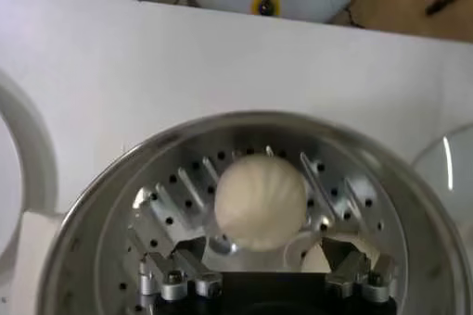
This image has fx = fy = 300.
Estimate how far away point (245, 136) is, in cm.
25.3
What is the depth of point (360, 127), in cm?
40.4
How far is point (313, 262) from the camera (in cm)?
27.2
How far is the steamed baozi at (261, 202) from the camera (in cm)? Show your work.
Real size ≈ 7.7 cm
Edges: (261, 153), (261, 251)
Size in pixels = 251 - 153 = 98 px
Depth = focal length × real size / size in pixels = 300 × 7.7 / 98 = 23.6 cm
